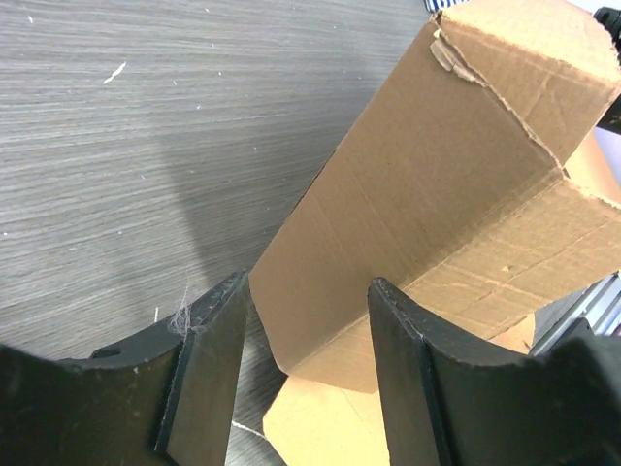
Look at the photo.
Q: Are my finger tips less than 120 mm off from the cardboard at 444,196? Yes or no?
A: yes
